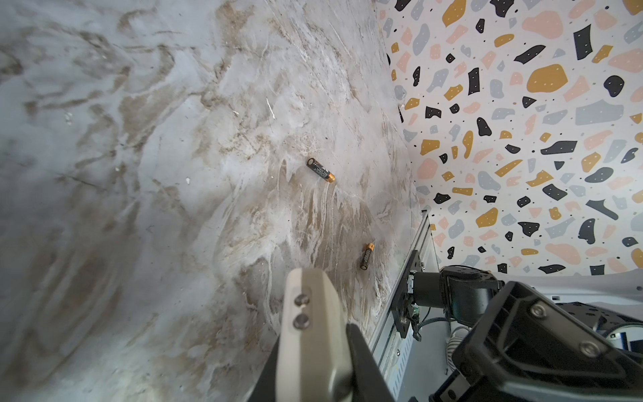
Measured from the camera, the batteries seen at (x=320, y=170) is 266mm away.
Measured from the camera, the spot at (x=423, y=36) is 577mm away.
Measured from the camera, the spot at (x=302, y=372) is 57mm away.
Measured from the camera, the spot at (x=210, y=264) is 157mm away.
